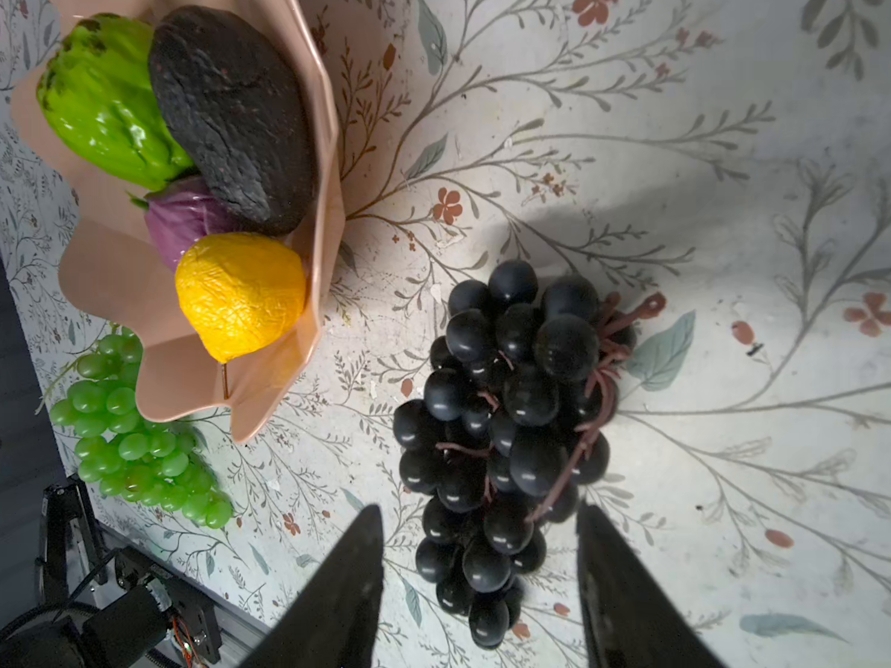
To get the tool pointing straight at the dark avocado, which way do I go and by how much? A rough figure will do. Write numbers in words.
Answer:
Eleven centimetres to the left, eight centimetres up.
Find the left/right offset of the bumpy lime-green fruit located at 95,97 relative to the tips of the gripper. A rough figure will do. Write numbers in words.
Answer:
Seventeen centimetres to the left.
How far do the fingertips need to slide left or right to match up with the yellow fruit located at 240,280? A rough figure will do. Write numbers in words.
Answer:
Ten centimetres to the left.
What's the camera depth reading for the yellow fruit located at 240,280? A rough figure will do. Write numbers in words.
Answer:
Seventeen centimetres.
